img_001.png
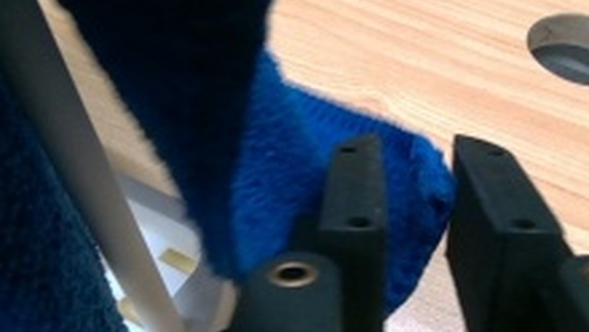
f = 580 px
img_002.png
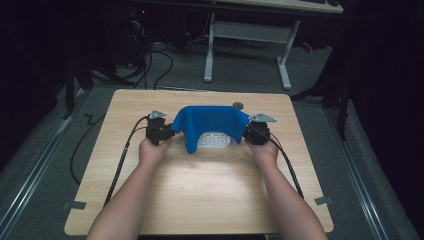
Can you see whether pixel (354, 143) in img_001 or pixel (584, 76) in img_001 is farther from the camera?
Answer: pixel (584, 76) in img_001
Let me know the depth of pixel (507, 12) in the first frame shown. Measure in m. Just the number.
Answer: 0.256
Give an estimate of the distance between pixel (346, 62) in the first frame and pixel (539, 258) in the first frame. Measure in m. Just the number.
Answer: 0.176
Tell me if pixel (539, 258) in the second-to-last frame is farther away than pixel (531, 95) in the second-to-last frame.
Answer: no
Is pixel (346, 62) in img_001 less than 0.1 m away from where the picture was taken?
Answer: no
